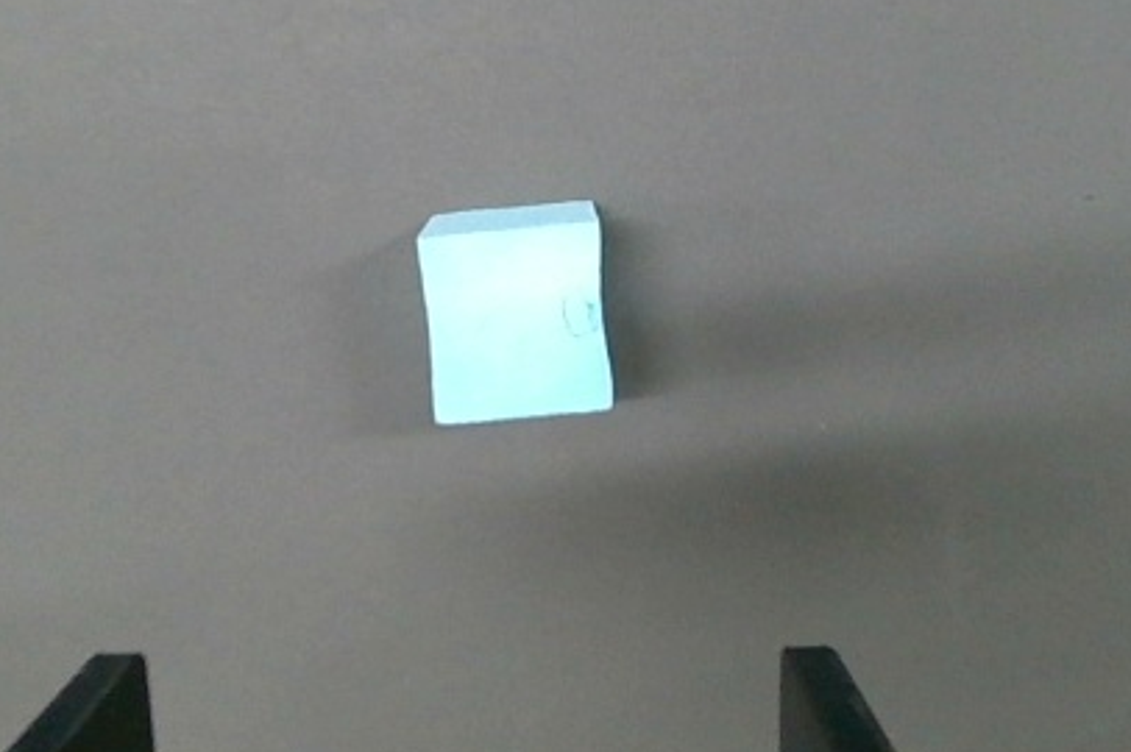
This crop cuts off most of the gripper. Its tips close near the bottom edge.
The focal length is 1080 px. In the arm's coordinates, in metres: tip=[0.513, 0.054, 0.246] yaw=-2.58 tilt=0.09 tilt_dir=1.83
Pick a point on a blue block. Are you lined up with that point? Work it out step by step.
Blue block: pixel (513, 274)
Going straight down, the gripper lands at: (521, 410)
Offset right in the image: about -0.002 m
Offset up in the image: about 0.042 m
Image right, in the arm's axes = (cos(yaw), sin(yaw)) = (cos(-2.58), sin(-2.58)) = (-0.846, -0.533)
Image up, in the arm's axes = (-sin(yaw), cos(yaw)) = (0.533, -0.846)
Move = offset right * image right + offset up * image up = -0.002 * (-0.846, -0.533) + 0.042 * (0.533, -0.846) = (0.024, -0.034) m
Target = tip + move = (0.513, 0.054) + (0.024, -0.034) = (0.537, 0.020) m
Distance to move = sqrt(0.024^2 + (-0.034)^2) = 0.042 m
Lined up (within 0.02 m)? 0.042 >= 0.02, so no
